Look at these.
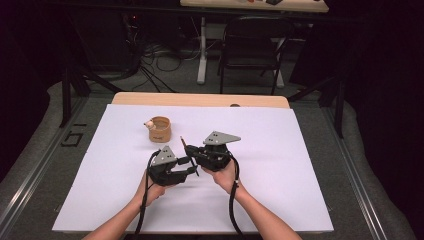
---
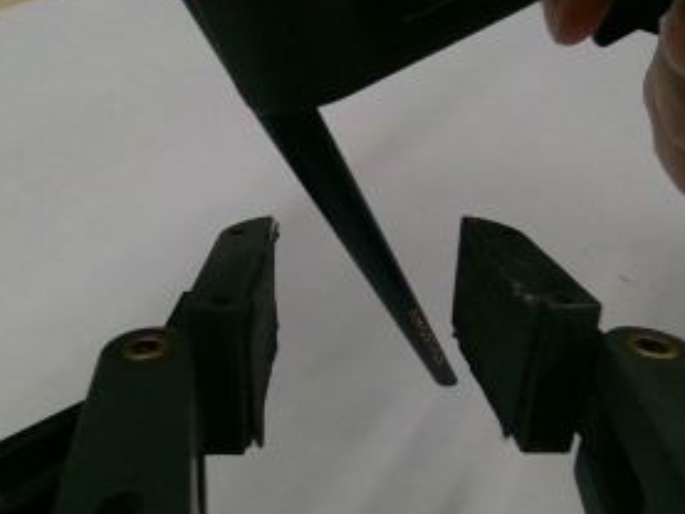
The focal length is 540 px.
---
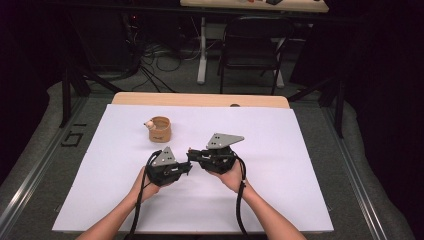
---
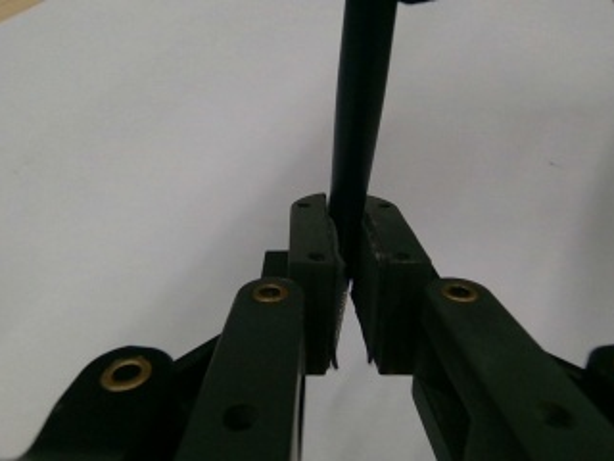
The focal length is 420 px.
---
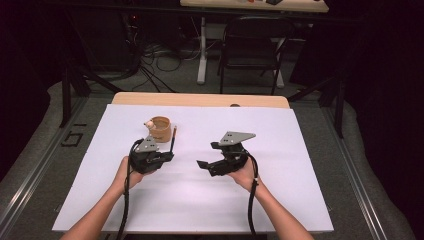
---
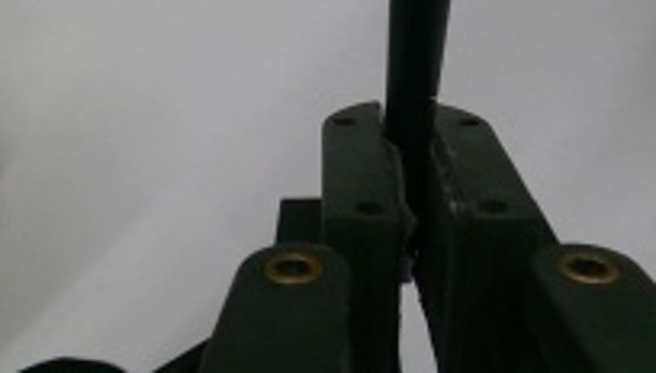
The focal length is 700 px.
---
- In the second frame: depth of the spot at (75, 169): 236 mm
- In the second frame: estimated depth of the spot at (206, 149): 257 mm
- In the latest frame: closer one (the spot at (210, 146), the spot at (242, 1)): the spot at (210, 146)
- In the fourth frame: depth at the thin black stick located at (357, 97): 79 mm
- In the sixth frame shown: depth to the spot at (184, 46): 215 mm
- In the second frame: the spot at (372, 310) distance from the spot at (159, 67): 198 mm
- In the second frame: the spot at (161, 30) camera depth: 331 mm
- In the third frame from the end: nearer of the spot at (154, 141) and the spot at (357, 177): the spot at (357, 177)
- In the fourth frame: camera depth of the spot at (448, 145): 227 mm
